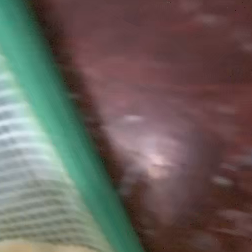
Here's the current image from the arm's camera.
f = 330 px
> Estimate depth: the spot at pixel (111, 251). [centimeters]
8.0 cm.
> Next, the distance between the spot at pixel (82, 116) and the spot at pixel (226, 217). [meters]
0.036 m.
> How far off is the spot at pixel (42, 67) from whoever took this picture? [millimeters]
66 mm.
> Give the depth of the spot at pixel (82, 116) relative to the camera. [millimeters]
69 mm.
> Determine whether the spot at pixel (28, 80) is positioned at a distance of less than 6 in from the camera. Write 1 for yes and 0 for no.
1
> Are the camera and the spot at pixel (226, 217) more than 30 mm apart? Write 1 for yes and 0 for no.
1
